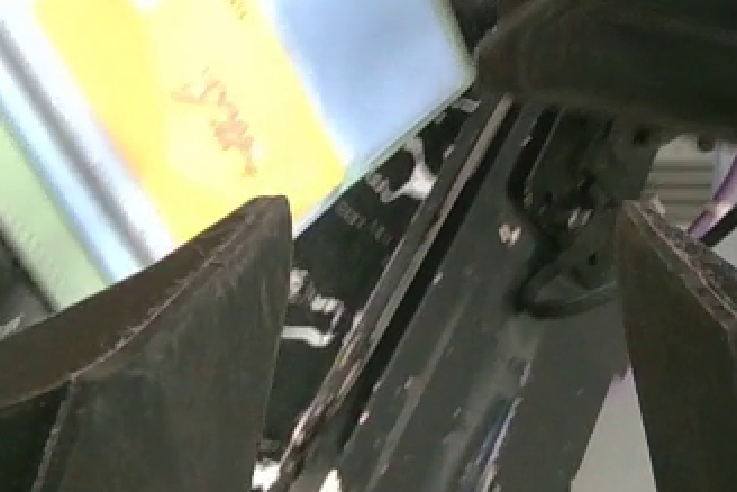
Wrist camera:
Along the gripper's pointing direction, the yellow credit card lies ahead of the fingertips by 7.2 centimeters.
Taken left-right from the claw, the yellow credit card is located 7.1 centimeters to the left.
